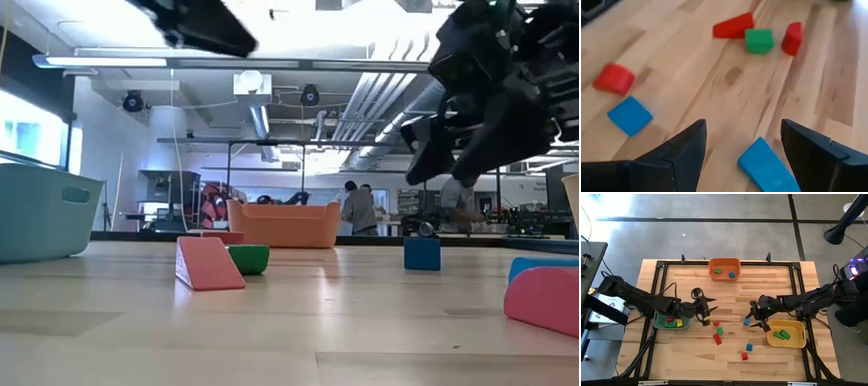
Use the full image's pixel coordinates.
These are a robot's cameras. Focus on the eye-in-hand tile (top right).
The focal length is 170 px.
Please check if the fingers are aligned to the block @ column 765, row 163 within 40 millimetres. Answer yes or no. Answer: No.
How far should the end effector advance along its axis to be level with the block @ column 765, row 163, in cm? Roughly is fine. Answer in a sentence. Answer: Depth-wise, along the approach, the block @ column 765, row 163 lies in front of the fingers by 3 centimetres.
